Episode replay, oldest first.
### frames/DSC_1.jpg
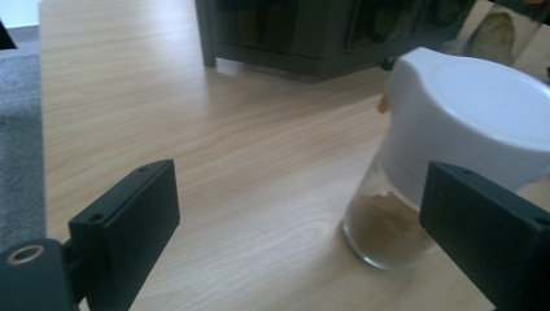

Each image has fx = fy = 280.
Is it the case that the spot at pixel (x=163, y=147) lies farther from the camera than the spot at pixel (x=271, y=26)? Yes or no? no
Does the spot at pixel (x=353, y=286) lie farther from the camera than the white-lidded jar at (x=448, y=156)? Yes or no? yes
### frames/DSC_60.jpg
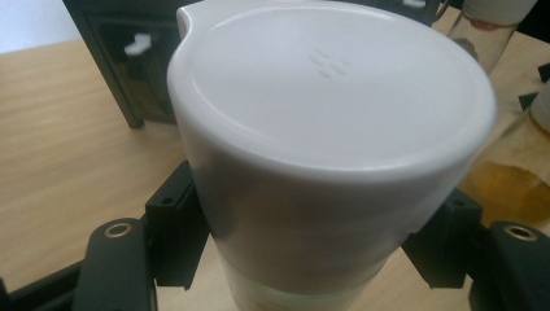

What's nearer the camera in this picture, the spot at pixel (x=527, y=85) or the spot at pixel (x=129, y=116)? the spot at pixel (x=129, y=116)
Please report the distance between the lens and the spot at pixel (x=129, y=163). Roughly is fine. 0.26 m
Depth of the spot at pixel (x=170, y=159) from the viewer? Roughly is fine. 0.26 m
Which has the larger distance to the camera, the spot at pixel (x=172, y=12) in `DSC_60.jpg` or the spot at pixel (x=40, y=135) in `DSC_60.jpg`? the spot at pixel (x=40, y=135) in `DSC_60.jpg`
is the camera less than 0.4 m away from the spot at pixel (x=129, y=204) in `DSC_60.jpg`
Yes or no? yes
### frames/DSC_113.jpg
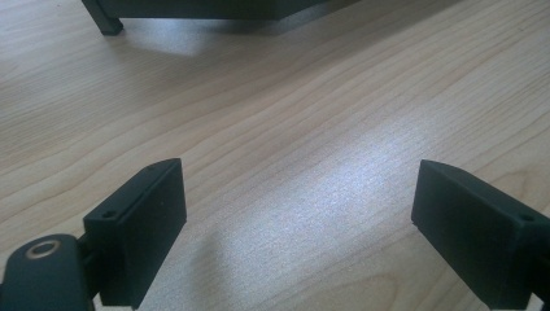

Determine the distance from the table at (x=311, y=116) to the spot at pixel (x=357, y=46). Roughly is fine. 0.06 m
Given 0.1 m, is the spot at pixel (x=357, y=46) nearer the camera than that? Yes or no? no
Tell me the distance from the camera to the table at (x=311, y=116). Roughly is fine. 0.14 m
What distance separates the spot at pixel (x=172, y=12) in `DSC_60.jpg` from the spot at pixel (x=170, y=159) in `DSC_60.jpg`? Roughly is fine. 0.13 m
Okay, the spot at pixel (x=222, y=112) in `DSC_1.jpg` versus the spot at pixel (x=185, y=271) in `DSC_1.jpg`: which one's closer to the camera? the spot at pixel (x=185, y=271) in `DSC_1.jpg`
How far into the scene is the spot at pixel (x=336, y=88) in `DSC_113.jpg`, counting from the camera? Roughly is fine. 0.15 m
